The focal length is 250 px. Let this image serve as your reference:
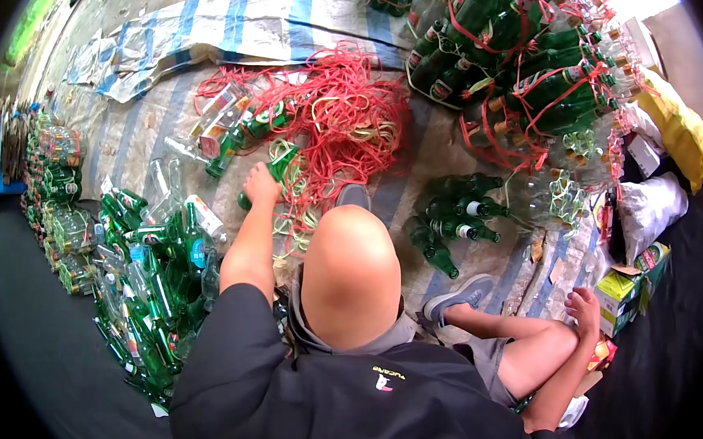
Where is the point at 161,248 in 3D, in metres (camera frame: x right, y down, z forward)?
(-0.705, 0.123, 0.729)

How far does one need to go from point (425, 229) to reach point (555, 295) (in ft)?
2.655

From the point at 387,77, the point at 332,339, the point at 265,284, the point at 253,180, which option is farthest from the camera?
the point at 387,77

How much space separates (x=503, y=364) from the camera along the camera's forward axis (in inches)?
15.99

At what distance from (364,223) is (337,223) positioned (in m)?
0.029

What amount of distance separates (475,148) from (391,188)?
0.991 feet

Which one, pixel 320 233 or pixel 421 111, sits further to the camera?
pixel 421 111

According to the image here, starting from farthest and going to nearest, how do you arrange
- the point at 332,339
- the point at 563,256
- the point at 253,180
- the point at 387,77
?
the point at 563,256 > the point at 387,77 > the point at 253,180 > the point at 332,339

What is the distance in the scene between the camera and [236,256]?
394mm

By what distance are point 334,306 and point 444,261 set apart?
0.429m

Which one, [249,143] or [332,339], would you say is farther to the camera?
[249,143]

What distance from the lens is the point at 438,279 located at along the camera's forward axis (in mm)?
812

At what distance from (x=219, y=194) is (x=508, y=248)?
105.7cm

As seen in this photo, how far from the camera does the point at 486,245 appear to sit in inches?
31.69

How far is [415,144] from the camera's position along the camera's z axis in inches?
29.31

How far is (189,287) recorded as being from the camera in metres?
0.755

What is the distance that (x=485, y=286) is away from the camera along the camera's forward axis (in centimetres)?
77.1

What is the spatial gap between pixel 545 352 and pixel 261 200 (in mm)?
763

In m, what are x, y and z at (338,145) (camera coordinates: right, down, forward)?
(-0.040, -0.222, 0.728)

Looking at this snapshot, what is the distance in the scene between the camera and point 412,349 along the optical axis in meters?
0.334

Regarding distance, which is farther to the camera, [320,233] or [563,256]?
[563,256]

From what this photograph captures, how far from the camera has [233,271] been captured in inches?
14.53

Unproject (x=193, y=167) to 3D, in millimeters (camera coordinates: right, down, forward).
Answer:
(-567, -174, 752)
